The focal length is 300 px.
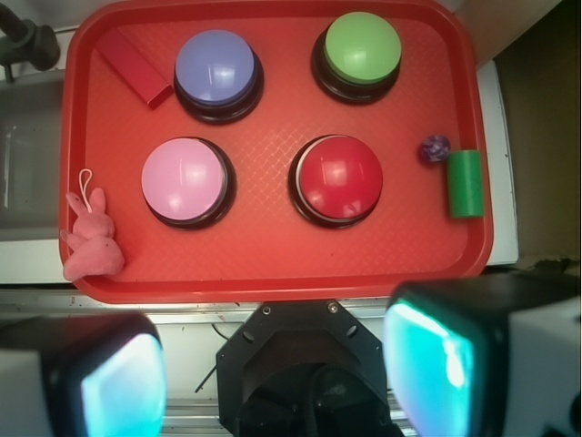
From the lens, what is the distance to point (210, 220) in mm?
280

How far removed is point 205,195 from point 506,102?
33.3 centimetres

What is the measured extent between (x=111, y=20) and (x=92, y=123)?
0.111m

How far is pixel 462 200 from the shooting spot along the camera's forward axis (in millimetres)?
271

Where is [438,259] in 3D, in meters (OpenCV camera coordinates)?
(0.161, 0.037, 0.292)

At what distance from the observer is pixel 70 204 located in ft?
0.904

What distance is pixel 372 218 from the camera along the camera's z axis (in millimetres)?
293

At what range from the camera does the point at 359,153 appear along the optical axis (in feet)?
0.852

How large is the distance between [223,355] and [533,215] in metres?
0.330

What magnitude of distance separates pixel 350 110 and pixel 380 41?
66 mm

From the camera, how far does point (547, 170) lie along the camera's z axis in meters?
0.261

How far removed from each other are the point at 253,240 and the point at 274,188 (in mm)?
54

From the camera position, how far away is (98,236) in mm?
269

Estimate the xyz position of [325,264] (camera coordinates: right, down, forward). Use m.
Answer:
(0.047, 0.040, 0.289)

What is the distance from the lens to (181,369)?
0.282 meters

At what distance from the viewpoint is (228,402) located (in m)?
0.256

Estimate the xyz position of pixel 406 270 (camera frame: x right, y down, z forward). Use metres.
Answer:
(0.127, 0.047, 0.291)

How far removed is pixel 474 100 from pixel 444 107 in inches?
1.13
